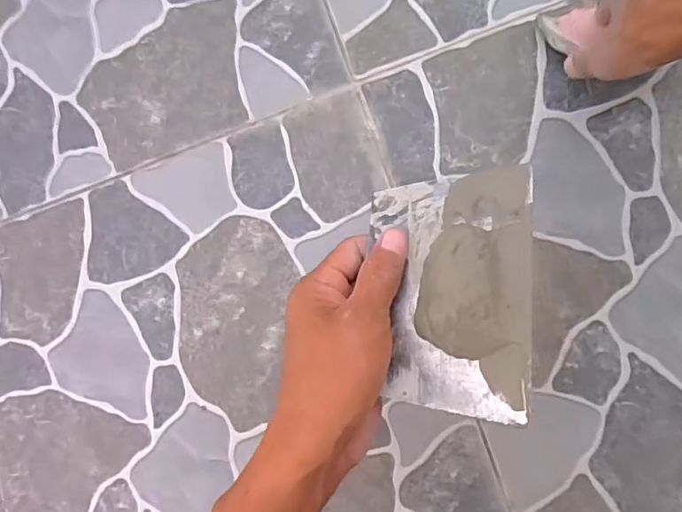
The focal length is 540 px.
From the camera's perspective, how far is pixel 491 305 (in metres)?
0.28

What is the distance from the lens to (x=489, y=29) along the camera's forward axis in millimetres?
430

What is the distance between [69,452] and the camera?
1.476 ft

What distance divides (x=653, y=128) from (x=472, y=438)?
0.28 m

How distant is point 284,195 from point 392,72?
0.13 meters

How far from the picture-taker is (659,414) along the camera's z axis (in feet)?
1.30

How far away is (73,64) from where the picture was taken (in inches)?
18.64

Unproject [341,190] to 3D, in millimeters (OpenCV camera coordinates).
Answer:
(0, -53, 440)

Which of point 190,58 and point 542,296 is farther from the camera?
point 190,58

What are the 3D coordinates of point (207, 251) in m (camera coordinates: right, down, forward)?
(-0.112, -0.004, 0.452)

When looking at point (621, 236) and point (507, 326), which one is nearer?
point (507, 326)

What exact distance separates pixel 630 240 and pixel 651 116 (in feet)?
0.32

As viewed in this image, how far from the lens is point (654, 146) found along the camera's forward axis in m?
0.41

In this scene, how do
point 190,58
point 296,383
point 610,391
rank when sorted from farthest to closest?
point 190,58, point 610,391, point 296,383

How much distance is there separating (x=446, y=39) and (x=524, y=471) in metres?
0.34

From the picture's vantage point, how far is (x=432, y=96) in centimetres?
43.4

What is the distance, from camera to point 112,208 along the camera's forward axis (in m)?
0.46

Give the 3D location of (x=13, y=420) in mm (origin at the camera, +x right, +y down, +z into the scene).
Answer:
(-277, 139, 454)

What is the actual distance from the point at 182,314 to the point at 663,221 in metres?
0.39

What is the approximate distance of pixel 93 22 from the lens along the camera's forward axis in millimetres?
476

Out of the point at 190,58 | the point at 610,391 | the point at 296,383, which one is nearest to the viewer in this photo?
the point at 296,383

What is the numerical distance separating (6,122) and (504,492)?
525 mm
